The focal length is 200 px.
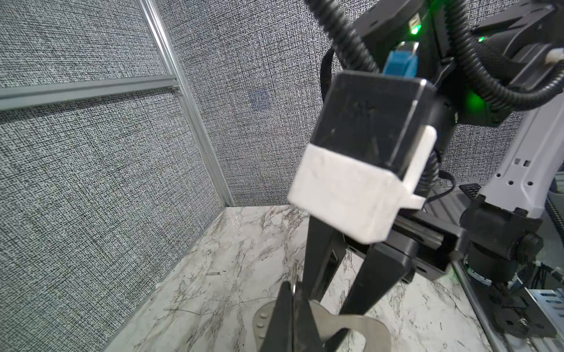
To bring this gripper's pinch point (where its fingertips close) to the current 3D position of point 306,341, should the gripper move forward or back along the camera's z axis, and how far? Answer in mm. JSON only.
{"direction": "back", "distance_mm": 33}

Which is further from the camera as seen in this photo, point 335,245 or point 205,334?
point 205,334

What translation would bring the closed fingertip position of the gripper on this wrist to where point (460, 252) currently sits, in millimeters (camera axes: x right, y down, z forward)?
(92, -15, 11)

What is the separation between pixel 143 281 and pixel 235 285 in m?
0.276

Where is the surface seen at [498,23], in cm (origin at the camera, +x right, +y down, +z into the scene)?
(17.0, -12.1, 16.1)

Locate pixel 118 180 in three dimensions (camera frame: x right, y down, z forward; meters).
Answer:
(-0.445, -0.002, 0.509)

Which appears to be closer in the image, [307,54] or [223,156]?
[307,54]

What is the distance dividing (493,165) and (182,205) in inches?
38.36

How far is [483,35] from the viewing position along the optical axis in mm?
164

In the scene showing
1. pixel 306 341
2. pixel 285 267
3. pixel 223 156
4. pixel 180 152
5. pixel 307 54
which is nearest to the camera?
pixel 306 341

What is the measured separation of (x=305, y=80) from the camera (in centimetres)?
58.5

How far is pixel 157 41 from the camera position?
0.612 m

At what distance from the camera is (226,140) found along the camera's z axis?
75.0 cm

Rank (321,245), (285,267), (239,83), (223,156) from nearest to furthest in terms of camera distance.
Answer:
(321,245), (285,267), (239,83), (223,156)

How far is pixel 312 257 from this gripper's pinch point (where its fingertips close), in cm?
3.7

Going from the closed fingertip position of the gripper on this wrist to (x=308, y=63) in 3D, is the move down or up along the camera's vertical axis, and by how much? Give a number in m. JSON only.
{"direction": "up", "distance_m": 0.365}

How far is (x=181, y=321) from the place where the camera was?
17.09 inches

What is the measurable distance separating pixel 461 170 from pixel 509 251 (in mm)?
382

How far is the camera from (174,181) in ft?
2.162

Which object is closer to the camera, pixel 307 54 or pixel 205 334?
pixel 205 334

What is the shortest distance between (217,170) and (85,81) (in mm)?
444

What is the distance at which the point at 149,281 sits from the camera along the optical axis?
55.3 cm

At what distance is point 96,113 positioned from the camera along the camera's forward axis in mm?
470

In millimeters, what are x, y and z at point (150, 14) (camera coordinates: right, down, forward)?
(-419, -467, 588)

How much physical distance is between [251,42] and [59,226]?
616 millimetres

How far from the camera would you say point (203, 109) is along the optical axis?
0.716m

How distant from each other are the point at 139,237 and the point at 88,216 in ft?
0.422
